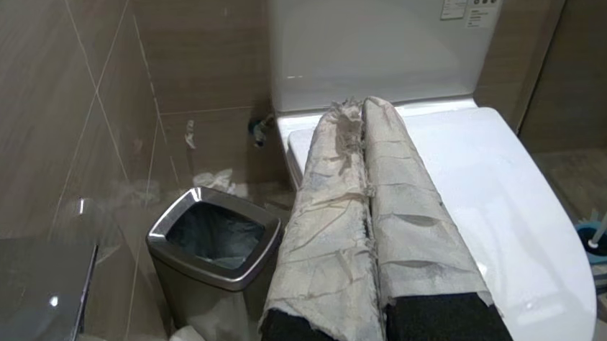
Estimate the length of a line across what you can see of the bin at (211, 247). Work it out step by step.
Actual size ~ 29.2 cm
Edges: (195, 329), (223, 192)
Size in pixels = sqrt((223 - 195)**2 + (329 - 192)**2) = 140 px
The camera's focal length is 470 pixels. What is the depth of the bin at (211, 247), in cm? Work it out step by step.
Depth = focal length * actual size / size in pixels = 470 * 29.2 / 140 = 98.0 cm
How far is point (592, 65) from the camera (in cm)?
114.3
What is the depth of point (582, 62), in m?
1.17
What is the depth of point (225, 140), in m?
1.28
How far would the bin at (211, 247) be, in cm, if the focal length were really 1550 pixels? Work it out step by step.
Depth = focal length * actual size / size in pixels = 1550 * 29.2 / 140 = 323.3 cm
